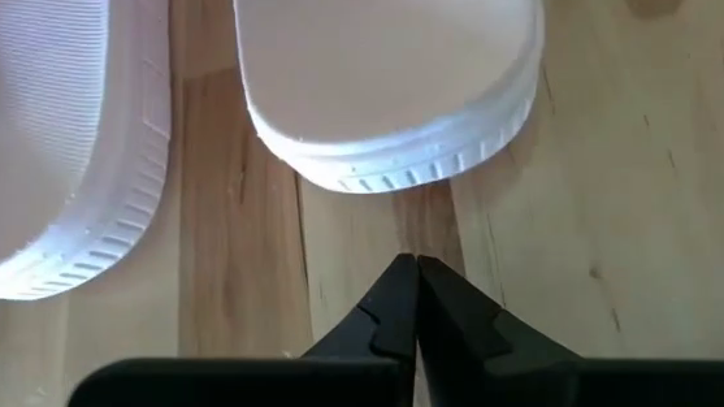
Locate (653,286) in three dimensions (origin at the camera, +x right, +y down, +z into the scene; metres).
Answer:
(0.069, 0.020, 0.096)

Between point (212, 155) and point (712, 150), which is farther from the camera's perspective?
point (212, 155)

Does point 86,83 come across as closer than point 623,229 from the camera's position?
No

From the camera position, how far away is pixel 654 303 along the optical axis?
9.5cm

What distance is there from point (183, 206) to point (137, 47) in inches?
2.10

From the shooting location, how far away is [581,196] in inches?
4.18

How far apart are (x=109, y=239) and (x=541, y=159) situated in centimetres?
12.5

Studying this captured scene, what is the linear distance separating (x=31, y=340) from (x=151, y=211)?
6.4cm

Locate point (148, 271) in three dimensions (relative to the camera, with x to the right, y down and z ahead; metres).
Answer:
(-0.069, 0.022, 0.141)

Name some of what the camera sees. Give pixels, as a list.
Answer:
- pink heels (394, 95)

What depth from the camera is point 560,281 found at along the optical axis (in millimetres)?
102

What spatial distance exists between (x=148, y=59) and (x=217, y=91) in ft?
0.08

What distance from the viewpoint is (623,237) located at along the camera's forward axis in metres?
0.10

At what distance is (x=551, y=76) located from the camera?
0.12 m

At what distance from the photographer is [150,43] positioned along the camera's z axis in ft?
0.48

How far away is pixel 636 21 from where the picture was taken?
0.11m

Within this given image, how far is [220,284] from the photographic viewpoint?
0.13 metres

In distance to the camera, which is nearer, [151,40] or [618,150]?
[618,150]
